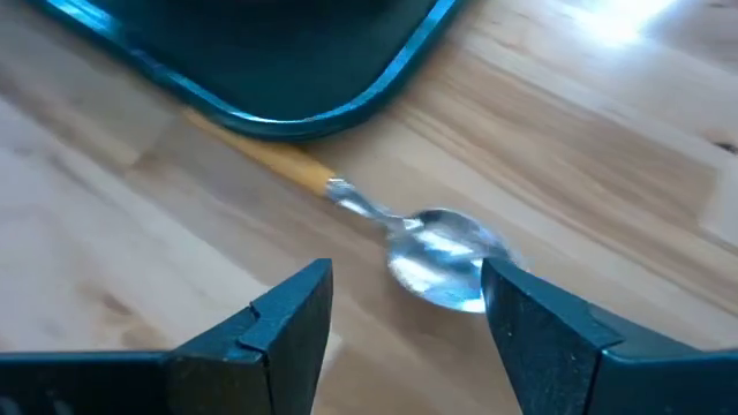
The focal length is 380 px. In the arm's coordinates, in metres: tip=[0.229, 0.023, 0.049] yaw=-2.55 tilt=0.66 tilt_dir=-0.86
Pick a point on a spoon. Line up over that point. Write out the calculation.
Spoon: at (439, 241)
Where the gripper would land: (412, 291)
Gap right in the image ~ 0.014 m
Gap up in the image ~ 0.022 m
Image right, in the arm's axes = (cos(yaw), sin(yaw)) = (cos(-2.55), sin(-2.55)) = (-0.830, -0.558)
Image up, in the arm's axes = (-sin(yaw), cos(yaw)) = (0.558, -0.830)
Move = gap right * image right + gap up * image up = 0.014 * (-0.830, -0.558) + 0.022 * (0.558, -0.830) = (0.001, -0.026) m
Goal = tip + move = (0.229, 0.023) + (0.001, -0.026) = (0.230, -0.003) m
Distance to move = sqrt(0.001**2 + (-0.026)**2) = 0.026 m
Lined up to begin with (within 0.02 m)? 0.026 >= 0.02, so no
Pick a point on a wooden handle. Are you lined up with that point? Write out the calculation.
Wooden handle: at (288, 161)
Where the gripper would land: (412, 291)
Gap right in the image ~ -0.062 m
Gap up in the image ~ 0.066 m
Image right, in the arm's axes = (cos(yaw), sin(yaw)) = (cos(-2.55), sin(-2.55)) = (-0.830, -0.558)
Image up, in the arm's axes = (-sin(yaw), cos(yaw)) = (0.558, -0.830)
Move = gap right * image right + gap up * image up = -0.062 * (-0.830, -0.558) + 0.066 * (0.558, -0.830) = (0.088, -0.020) m
Goal = tip + move = (0.229, 0.023) + (0.088, -0.020) = (0.317, 0.003) m
Distance to move = sqrt(0.088**2 + (-0.020)**2) = 0.090 m
Lined up (within 0.02 m)? 0.090 >= 0.02, so no
